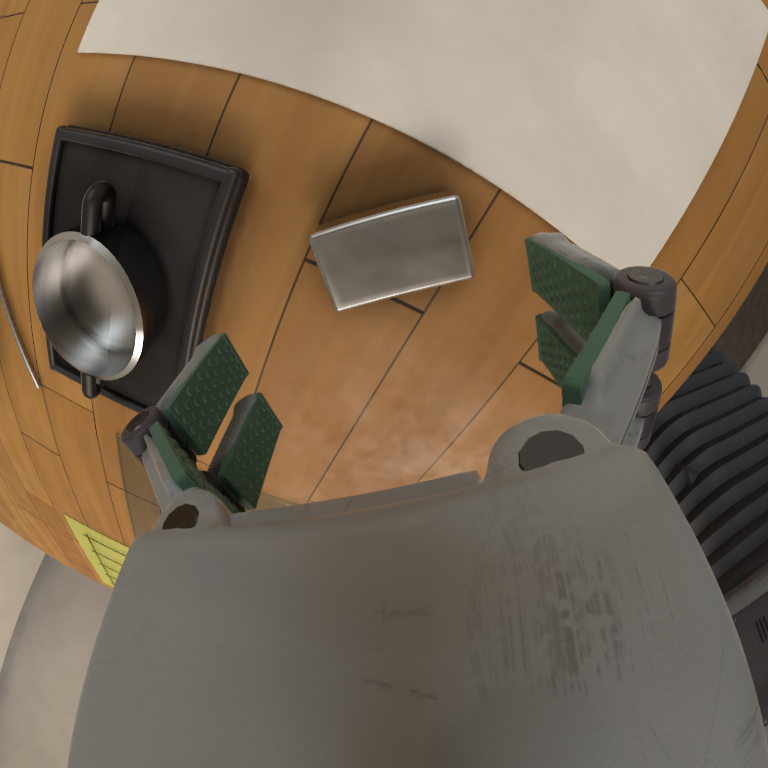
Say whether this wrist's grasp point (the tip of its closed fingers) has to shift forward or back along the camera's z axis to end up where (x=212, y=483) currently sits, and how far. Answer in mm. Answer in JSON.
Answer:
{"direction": "back", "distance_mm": 26}

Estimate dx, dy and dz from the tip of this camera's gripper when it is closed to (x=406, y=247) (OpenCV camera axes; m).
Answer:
(0.010, -0.052, 0.036)

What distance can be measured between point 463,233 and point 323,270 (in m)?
0.073

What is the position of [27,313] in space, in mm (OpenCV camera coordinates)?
(-325, -64, 198)

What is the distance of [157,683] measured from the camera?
2.4 centimetres

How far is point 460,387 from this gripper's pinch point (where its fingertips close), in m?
0.135

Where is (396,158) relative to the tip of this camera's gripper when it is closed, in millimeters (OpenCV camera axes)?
(6, -105, 33)

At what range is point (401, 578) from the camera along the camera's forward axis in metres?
0.030

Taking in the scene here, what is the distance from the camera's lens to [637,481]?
0.094 feet

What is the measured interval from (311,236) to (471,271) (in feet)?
0.272

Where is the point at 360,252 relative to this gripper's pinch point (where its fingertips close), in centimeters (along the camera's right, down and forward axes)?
(-1.3, -5.0, 3.8)

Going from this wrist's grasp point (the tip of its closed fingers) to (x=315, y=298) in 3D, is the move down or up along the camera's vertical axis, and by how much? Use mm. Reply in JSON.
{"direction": "up", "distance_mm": 37}

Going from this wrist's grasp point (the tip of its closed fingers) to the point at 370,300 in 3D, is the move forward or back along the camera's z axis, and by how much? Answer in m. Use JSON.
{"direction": "forward", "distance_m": 0.053}

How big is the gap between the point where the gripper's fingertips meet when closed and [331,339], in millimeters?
105

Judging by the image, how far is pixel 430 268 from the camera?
171 mm

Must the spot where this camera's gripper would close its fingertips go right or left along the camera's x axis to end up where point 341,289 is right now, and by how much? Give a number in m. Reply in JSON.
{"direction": "left", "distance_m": 0.023}

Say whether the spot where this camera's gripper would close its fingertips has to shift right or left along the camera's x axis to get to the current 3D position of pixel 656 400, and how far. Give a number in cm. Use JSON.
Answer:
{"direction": "right", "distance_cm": 7.0}

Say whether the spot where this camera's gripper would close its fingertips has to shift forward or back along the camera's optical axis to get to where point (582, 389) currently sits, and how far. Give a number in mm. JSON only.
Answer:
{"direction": "back", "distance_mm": 81}

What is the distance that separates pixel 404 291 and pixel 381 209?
45mm

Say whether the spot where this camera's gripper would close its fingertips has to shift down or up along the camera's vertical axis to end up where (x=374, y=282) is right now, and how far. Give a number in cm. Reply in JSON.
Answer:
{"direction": "up", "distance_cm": 3.7}
